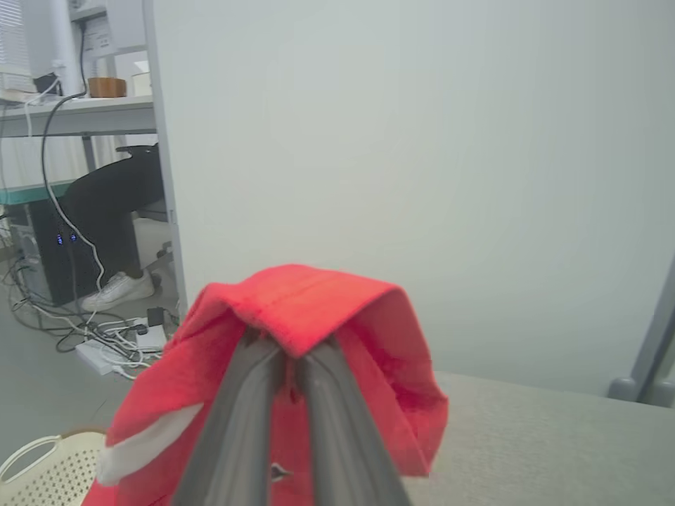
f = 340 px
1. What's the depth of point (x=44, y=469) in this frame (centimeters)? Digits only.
52.6
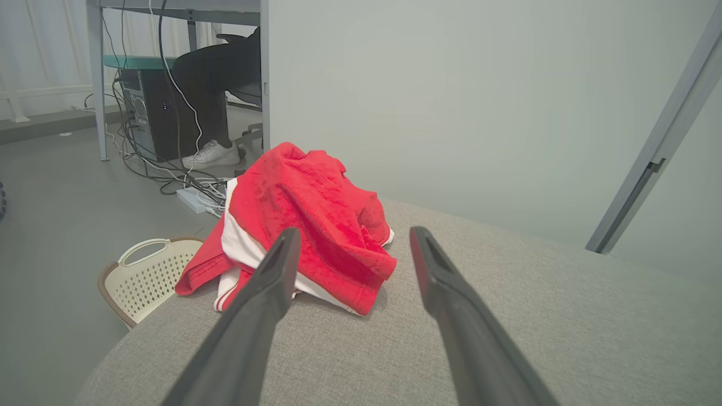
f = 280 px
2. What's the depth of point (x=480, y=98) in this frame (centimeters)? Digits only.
66.7
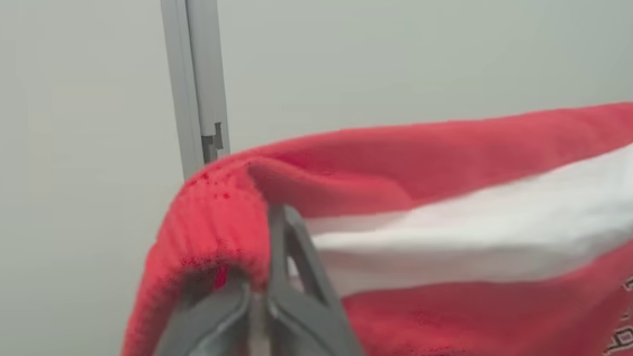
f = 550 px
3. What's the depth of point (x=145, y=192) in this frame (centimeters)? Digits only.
64.3
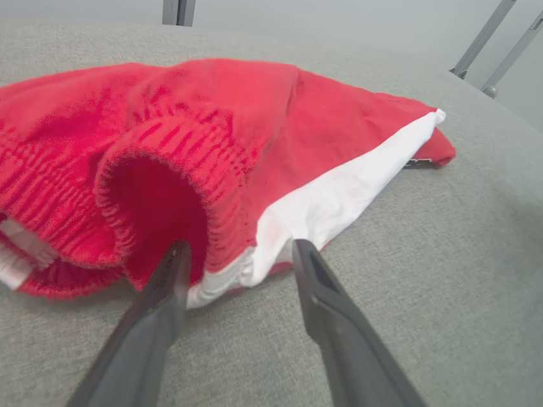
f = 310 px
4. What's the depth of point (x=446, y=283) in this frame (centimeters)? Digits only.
20.0
